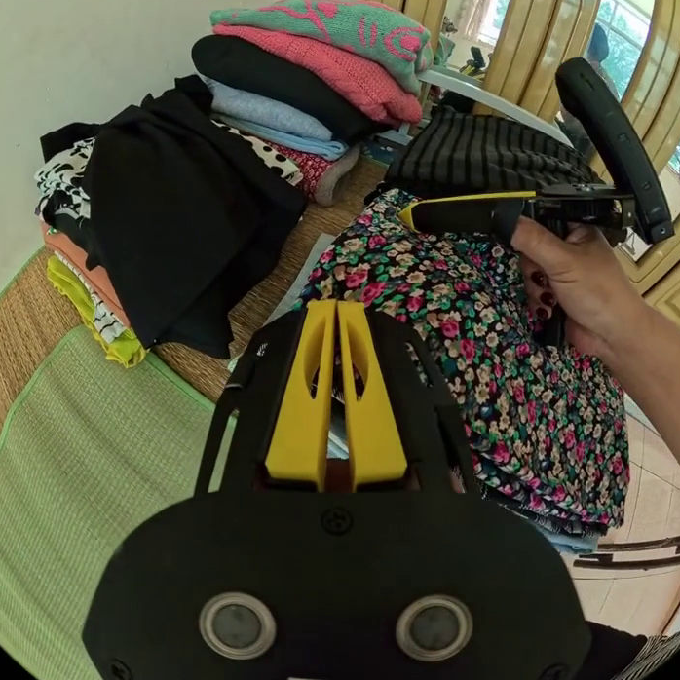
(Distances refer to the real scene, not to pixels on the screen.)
Please determine how far apart the spot at pixel column 161, row 471 and the spot at pixel column 104, row 429 are. No need to be exact.
approx. 4 inches
How far is the spot at pixel column 108, row 402 located from the spot at pixel column 126, row 218? No need to be exact.
approx. 10 inches
The spot at pixel column 104, row 429 is how far from the camera? No need to be exact.
approx. 11 inches
Let me know the depth of the spot at pixel column 149, row 285. No need to be exact.
approx. 9 inches
What distance is the spot at pixel column 126, row 218 from the camera at? No need to be exact.
approx. 8 inches
does the spot at pixel column 193, row 110 exceed 20 inches in distance from the camera
Yes or no?
no
